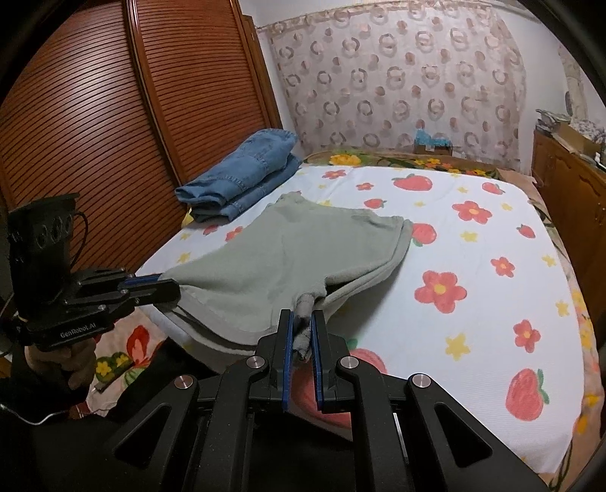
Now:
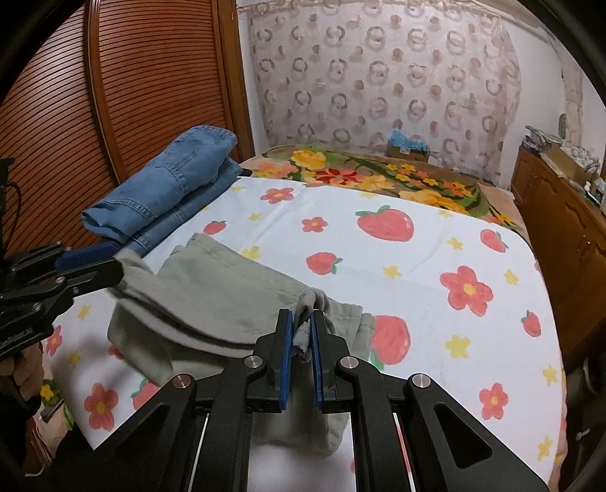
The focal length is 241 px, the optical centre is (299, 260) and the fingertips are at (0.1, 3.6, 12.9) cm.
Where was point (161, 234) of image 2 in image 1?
[250, 201]
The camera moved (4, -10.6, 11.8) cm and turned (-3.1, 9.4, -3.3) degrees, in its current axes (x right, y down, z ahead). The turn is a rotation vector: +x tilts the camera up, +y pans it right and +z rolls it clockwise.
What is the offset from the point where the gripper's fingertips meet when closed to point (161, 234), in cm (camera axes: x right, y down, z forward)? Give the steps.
Match in image 1: (250, 201)
Lens distortion: large, but it has little effect on this depth
Corrected for the turn = (250, 201) rotated by (3.1, -9.4, 3.3) degrees = (210, 180)
Shift in y = 180 - 234 = -54 px
Pixels from centre = 180 - 260 = -80 px
Depth = (focal length × move down - pixels from centre × move ahead) / shift = (241 × (-10.6) - (-80) × 11.8) / (-54) = (-2554.6 - (-944)) / (-54) = -1610.6 / (-54) = 29.8 cm
Right of the camera ≈ -19.6 cm
Down from the camera ≈ -3.7 cm
From the fingertips = (right, down, depth) - fingertips = (-19.6, -3.7, 29.8) - (0.1, 3.6, 12.9) = (-19.7, -7.3, 16.9) cm
Is that point where the fingertips would close? no
